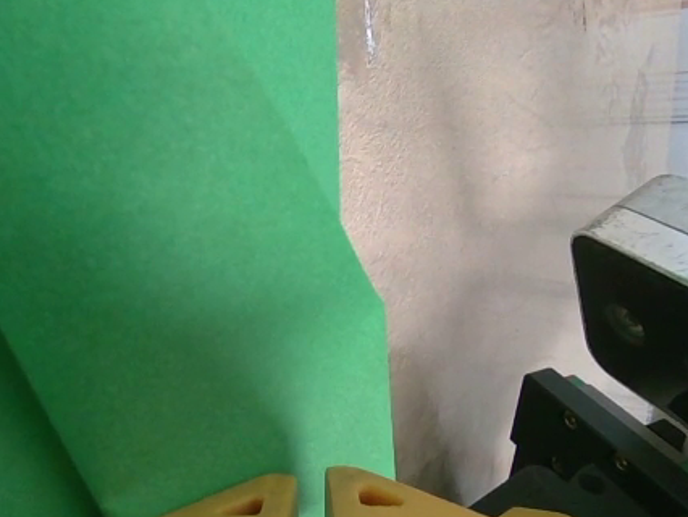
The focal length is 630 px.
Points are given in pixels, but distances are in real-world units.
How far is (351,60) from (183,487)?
7.8 cm

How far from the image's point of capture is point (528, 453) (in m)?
0.175

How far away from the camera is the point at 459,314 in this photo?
17.2cm

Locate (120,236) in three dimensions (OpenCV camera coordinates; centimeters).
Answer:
(-2.3, -0.2, 6.5)

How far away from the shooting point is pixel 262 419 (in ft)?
0.282

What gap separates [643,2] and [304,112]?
1.238ft

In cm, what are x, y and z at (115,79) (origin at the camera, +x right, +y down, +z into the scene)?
(-2.3, -1.8, 6.1)

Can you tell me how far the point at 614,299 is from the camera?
0.404 feet

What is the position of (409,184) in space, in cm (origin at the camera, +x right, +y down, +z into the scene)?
(1.4, -1.6, 13.9)

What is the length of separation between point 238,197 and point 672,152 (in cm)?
64.2

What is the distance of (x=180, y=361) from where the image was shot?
7.3cm

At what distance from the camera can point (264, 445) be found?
0.087m

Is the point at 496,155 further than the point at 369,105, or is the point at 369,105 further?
the point at 496,155

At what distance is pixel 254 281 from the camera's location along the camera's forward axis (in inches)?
3.21

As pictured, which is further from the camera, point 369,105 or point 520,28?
point 520,28

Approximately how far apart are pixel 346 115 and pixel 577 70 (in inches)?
7.18

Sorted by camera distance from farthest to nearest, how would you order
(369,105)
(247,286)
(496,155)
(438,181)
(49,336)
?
(496,155) > (438,181) > (369,105) > (247,286) > (49,336)

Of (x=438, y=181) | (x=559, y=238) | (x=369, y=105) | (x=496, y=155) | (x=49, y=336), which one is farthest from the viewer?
(x=559, y=238)

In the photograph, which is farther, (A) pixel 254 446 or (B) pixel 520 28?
(B) pixel 520 28

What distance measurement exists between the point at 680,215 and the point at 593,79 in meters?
0.199

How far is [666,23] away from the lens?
1.601 ft

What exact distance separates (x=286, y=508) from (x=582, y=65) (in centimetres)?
24.7

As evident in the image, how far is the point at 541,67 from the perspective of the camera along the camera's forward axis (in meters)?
0.219
